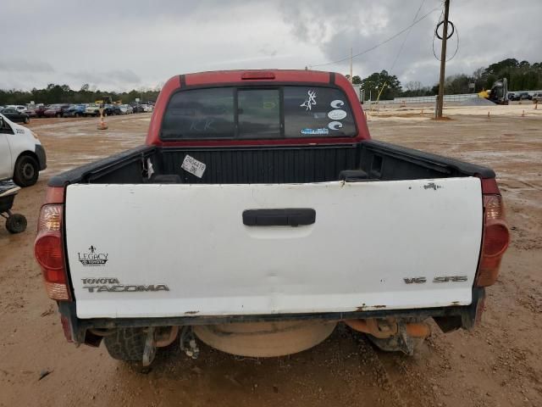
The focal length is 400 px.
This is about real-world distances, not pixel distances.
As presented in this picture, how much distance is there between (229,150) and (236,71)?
746 millimetres

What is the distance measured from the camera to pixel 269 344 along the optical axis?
2311 millimetres

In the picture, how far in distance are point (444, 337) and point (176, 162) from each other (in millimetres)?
2800

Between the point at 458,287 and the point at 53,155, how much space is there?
616 inches

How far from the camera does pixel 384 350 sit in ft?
9.61

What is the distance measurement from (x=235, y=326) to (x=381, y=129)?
22641 millimetres

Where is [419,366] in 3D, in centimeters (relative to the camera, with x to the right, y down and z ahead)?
(108, 118, 287)

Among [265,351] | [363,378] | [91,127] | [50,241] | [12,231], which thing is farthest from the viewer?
[91,127]

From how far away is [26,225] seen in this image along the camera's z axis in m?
6.18

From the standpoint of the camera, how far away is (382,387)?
2.66 metres

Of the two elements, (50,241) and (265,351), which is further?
(265,351)

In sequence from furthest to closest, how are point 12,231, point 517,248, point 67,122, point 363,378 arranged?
point 67,122, point 12,231, point 517,248, point 363,378

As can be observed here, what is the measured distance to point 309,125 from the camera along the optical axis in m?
3.73

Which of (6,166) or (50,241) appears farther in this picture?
(6,166)

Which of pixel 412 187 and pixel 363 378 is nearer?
pixel 412 187

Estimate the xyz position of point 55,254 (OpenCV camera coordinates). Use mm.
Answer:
(-1002, 238, 1843)

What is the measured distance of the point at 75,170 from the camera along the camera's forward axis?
208 centimetres

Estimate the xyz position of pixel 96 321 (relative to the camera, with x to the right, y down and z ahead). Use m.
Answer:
(-0.87, 0.59, 1.99)

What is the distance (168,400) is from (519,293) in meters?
3.38

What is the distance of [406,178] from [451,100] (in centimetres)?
7369

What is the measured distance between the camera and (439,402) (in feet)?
8.25

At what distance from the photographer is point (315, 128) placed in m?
3.73

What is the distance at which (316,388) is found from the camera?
2.67 m
